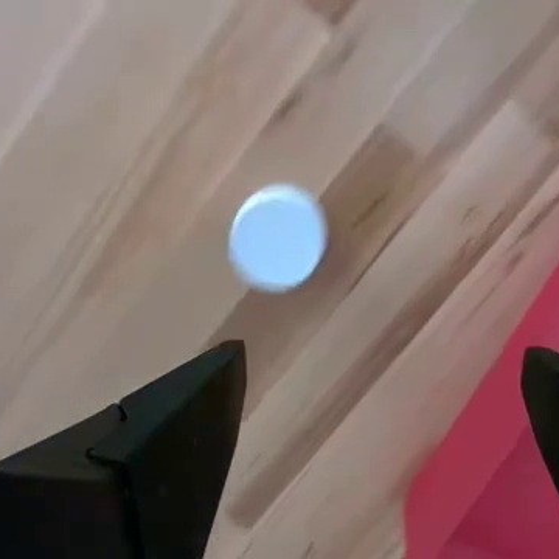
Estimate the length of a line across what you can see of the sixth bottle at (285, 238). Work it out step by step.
Actual size: about 3.7 cm
Edge pixels: (229, 238), (326, 238)
Apparent size = 326 - 229 = 97 px
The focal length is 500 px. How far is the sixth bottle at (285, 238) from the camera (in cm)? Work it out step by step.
Depth = focal length * actual size / apparent size = 500 * 3.7 / 97 = 19.1 cm
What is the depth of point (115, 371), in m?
0.272
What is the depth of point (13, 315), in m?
0.262
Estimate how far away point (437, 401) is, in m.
0.288
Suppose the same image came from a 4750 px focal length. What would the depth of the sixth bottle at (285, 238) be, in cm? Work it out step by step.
Depth = focal length * actual size / apparent size = 4750 * 3.7 / 97 = 181.2 cm
